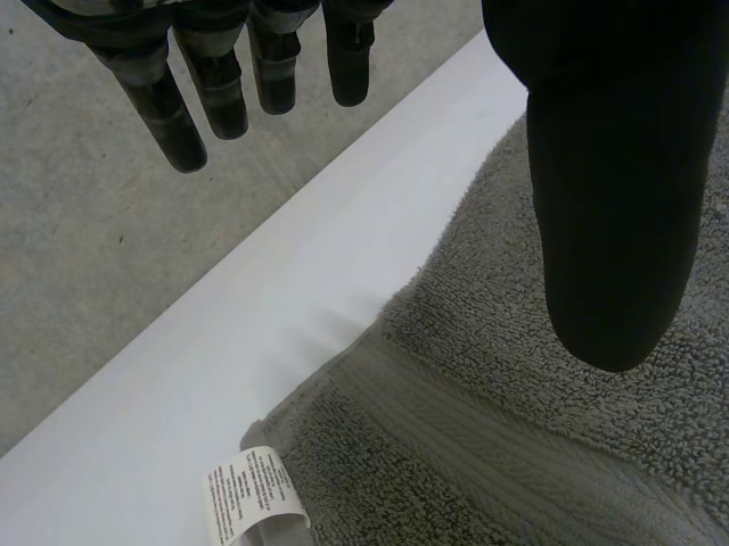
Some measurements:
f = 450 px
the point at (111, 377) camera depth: 0.503 meters
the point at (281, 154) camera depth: 0.620 meters
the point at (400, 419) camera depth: 0.210 meters
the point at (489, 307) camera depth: 0.231 meters
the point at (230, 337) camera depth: 0.391 meters
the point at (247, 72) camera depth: 0.572 meters
